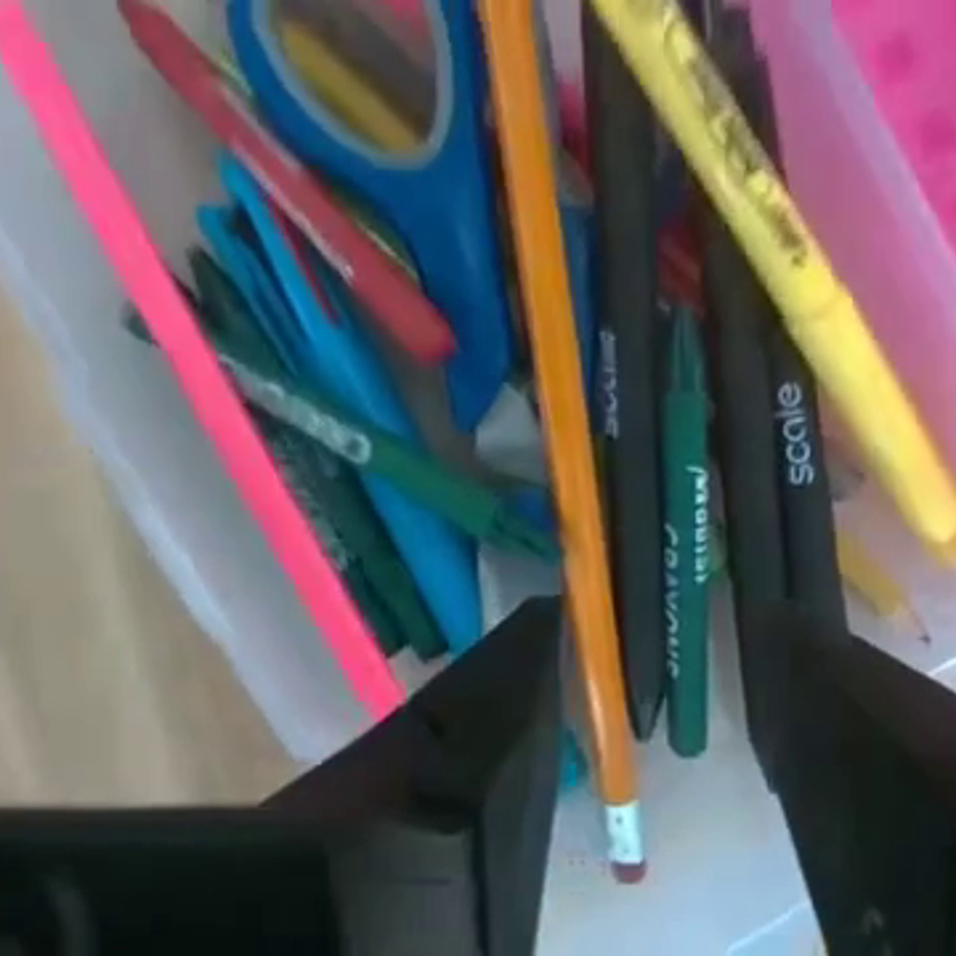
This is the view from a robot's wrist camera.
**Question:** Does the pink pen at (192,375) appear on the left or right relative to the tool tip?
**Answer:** left

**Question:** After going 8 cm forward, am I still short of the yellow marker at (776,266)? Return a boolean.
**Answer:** false

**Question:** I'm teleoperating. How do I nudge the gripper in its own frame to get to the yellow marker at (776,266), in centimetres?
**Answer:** right by 2.1, up by 4.0, forward by 4.4

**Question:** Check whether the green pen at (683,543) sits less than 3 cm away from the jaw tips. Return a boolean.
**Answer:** false

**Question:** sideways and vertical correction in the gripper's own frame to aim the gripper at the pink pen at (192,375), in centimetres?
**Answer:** left by 7.5, up by 2.2

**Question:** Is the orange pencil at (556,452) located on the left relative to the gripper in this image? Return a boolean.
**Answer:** true

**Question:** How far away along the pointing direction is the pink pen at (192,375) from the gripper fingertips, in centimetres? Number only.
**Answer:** 4.5

